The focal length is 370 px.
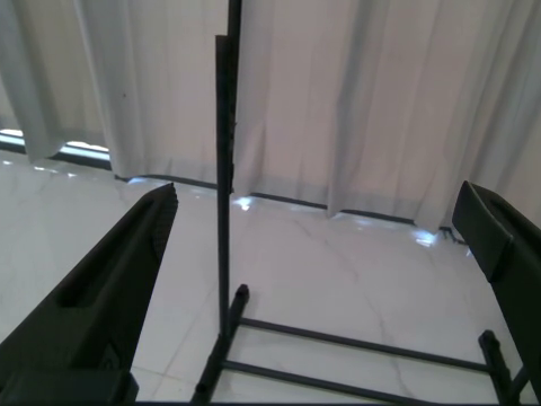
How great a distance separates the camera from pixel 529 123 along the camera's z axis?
1194 millimetres

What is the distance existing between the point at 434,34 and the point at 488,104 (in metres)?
0.300

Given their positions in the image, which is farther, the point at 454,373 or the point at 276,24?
the point at 276,24

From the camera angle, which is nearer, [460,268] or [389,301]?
[389,301]

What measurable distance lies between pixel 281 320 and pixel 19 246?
90.3cm

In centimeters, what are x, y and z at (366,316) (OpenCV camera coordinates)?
(29.3, 34.2, 108.4)

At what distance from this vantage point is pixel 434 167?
1.411 m

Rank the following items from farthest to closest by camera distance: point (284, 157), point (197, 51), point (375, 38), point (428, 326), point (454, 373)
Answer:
point (284, 157), point (197, 51), point (375, 38), point (428, 326), point (454, 373)

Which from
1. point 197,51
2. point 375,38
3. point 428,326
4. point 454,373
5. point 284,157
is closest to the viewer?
point 454,373

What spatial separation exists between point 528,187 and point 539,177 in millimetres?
52

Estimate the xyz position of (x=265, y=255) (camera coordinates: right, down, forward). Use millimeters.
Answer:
(-14, 188, 1308)

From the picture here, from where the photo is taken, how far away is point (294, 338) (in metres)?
0.993

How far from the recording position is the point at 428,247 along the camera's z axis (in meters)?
1.410

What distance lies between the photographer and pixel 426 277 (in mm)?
1249

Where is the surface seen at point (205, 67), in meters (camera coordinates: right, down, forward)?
(-0.241, -0.513, 1.393)

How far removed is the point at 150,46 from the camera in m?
1.407

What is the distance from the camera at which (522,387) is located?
804 mm

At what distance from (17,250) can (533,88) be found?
1.754 m

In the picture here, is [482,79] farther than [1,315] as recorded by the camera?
Yes

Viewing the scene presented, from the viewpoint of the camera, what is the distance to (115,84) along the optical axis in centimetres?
144.8

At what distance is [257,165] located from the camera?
1.573 metres

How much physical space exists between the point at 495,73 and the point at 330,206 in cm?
74.6

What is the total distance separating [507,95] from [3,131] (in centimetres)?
209.7
